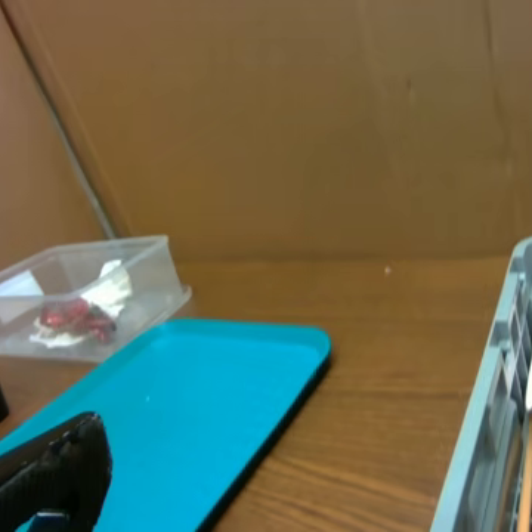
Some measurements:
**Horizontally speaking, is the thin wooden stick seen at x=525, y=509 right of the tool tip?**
yes

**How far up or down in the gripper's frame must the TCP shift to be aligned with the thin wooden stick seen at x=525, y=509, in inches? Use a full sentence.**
For the arm to point straight at the thin wooden stick seen at x=525, y=509, its up/down shift in gripper coordinates is 6.9 inches down.

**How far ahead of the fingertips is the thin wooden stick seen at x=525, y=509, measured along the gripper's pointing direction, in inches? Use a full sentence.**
The approach depth from the fingertips to the thin wooden stick seen at x=525, y=509 is about 4.8 inches.

